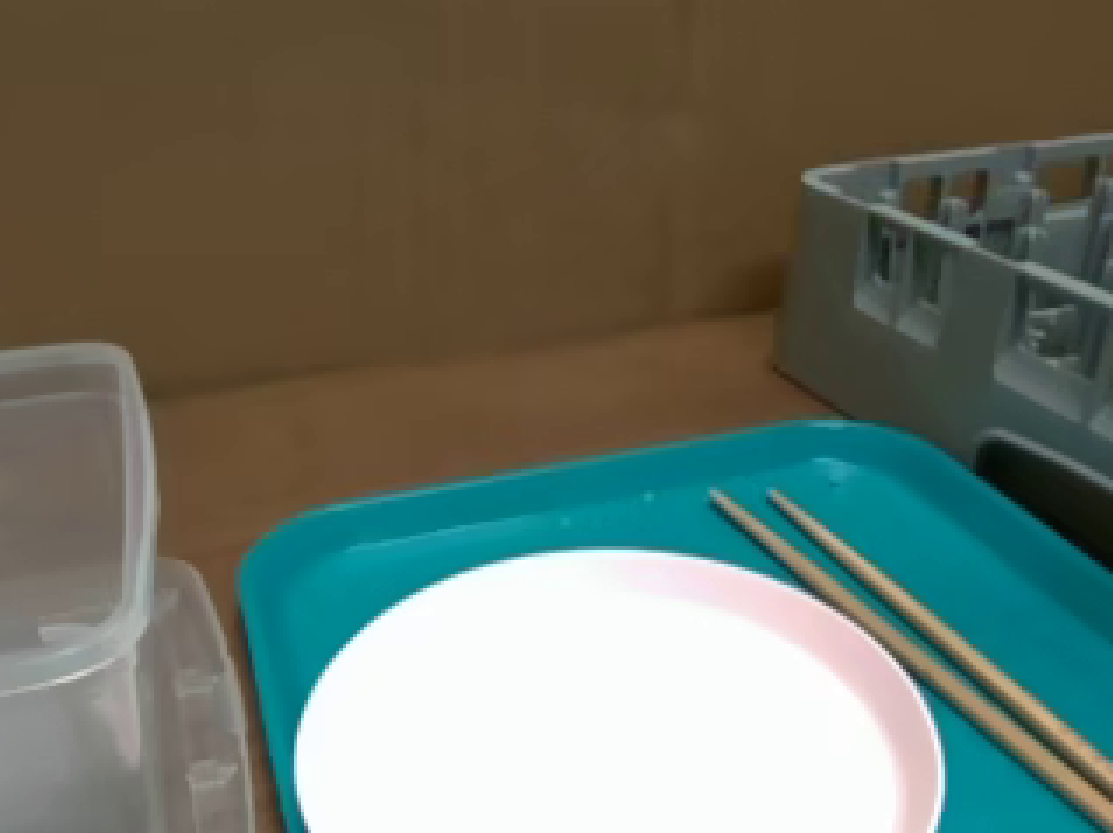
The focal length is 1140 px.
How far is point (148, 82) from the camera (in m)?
0.52
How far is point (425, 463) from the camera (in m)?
0.53
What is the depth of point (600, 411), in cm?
57.6
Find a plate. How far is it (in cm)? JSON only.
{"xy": [621, 761], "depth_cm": 34.8}
